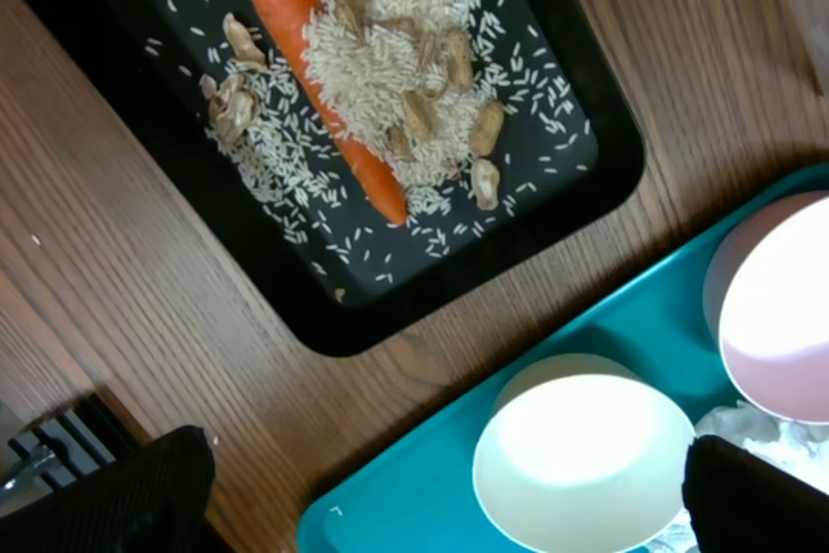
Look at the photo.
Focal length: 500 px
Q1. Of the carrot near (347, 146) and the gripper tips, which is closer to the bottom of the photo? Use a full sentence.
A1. The gripper tips are nearer the bottom of the photo than the carrot near (347, 146).

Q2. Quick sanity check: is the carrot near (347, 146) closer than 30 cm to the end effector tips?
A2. yes

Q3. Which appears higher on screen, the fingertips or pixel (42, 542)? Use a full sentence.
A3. The fingertips are higher in the picture.

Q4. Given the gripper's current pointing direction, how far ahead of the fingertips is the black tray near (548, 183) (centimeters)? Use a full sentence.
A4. Projected onto the approach axis, the distance from the fingertips to the black tray near (548, 183) comes to 18.2 cm.

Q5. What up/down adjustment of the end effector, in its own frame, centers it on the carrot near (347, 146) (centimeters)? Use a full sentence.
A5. In the tool frame, the vertical correction needed to align with the carrot near (347, 146) is 2.5 cm up.

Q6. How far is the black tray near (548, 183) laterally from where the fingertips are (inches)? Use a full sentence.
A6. For the fingers to line up with the black tray near (548, 183), the hand should shift 2.0 in to the right.

